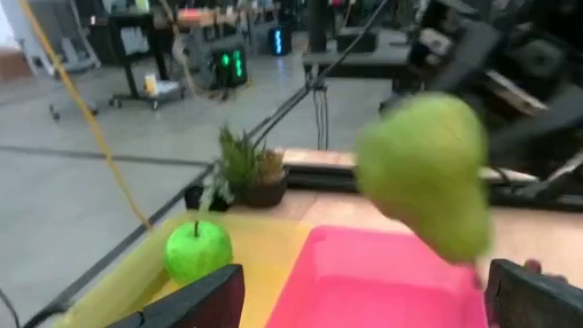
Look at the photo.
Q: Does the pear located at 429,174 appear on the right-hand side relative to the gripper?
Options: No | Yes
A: Yes
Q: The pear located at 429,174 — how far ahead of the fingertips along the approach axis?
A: 24 millimeters
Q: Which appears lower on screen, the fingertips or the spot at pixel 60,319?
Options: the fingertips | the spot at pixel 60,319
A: the spot at pixel 60,319
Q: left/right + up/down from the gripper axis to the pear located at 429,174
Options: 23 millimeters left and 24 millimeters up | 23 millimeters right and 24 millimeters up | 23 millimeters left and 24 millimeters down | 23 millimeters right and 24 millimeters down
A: 23 millimeters right and 24 millimeters up
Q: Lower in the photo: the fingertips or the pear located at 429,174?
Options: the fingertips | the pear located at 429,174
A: the fingertips
